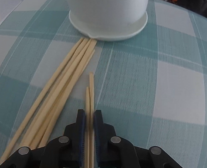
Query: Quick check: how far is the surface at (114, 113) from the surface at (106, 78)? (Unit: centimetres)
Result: 4.0 centimetres
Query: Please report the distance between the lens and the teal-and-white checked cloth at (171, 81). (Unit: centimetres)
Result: 14.4 centimetres
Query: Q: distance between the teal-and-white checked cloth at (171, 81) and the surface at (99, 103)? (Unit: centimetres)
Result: 9.0 centimetres
